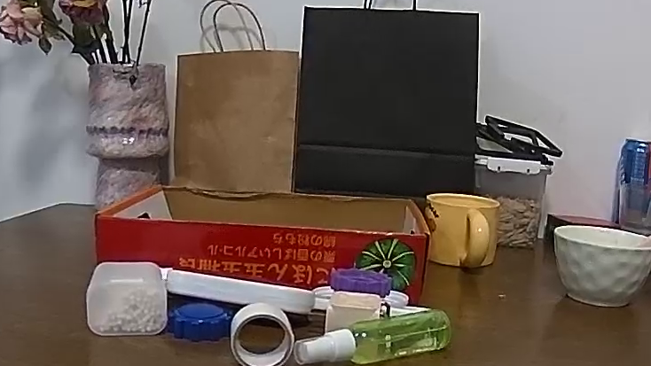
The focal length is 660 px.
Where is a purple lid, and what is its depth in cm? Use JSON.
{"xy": [344, 280], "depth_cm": 57.5}
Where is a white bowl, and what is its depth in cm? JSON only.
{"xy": [606, 268], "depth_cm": 58.9}
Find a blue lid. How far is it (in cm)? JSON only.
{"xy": [196, 320], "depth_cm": 52.3}
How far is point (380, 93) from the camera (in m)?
0.893
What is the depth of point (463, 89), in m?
0.855
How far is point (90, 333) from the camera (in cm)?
53.1
